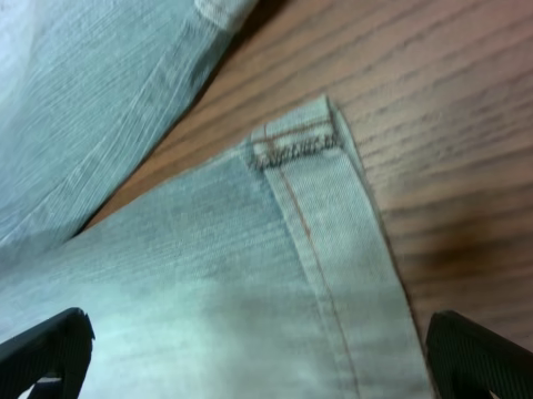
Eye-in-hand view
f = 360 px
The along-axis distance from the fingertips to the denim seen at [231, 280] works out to 63 millimeters.
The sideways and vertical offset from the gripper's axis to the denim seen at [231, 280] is 13 millimeters to the left and 32 millimeters down.
